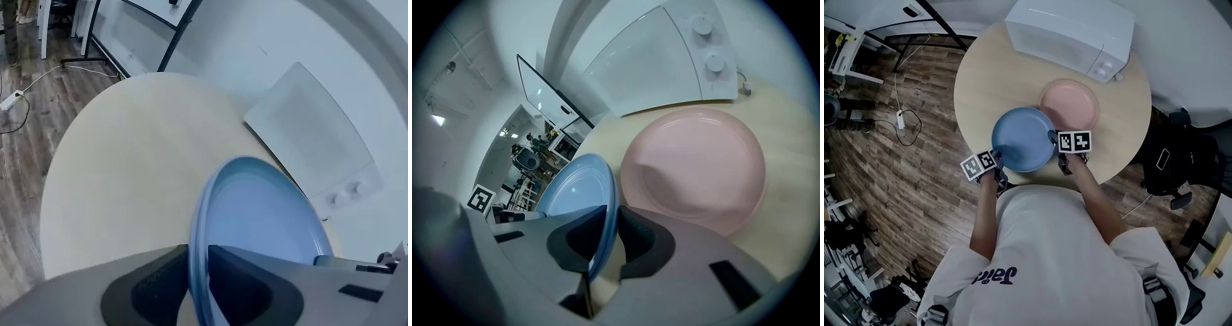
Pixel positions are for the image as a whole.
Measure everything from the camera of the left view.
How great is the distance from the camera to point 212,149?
0.33m

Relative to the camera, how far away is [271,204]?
0.607 ft

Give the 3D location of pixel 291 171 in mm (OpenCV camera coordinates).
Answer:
(282, 25, 452)

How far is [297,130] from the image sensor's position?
1.328 ft

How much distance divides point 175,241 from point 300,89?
0.47 m

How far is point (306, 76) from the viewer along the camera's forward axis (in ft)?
1.11

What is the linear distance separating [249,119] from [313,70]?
51.4 cm

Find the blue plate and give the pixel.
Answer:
(267,229)

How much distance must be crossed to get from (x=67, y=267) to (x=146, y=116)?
0.26m

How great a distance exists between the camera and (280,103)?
16.02 inches

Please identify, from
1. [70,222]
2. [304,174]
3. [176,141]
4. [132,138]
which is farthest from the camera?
[304,174]

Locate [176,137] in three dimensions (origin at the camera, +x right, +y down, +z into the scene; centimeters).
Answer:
(-5.2, -4.9, 28.2)

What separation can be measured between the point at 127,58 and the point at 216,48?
0.99 metres

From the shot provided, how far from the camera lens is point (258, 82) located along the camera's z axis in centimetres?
76.6

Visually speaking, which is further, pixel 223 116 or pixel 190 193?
pixel 223 116

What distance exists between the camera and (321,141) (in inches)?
14.72

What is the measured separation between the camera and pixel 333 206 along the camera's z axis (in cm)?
39.6

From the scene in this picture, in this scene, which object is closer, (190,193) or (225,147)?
(190,193)
